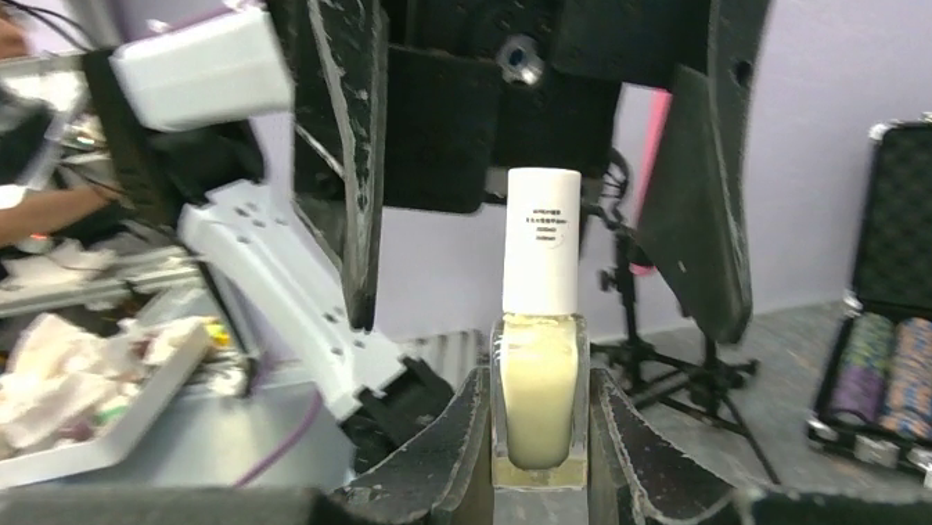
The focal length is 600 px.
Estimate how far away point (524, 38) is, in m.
0.191
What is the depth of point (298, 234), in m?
0.472
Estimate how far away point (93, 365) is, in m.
0.757
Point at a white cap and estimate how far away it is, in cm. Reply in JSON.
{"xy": [539, 292], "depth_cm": 12.4}
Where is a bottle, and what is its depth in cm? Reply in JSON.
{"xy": [539, 334], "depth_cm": 12.0}
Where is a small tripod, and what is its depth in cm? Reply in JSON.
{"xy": [711, 378], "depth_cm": 55.1}
